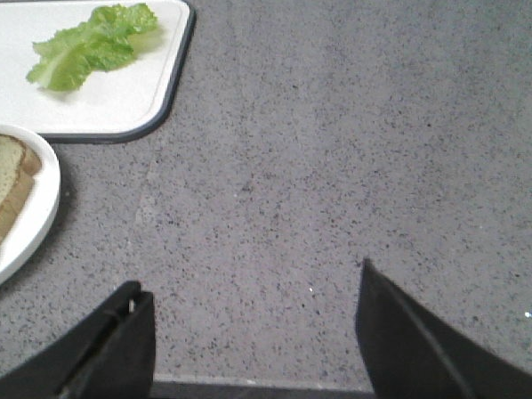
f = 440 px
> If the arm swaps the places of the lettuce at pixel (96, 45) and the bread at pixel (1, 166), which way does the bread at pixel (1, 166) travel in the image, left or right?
right
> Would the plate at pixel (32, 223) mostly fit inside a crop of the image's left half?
yes
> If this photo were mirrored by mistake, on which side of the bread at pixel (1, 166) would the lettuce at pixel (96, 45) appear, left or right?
left
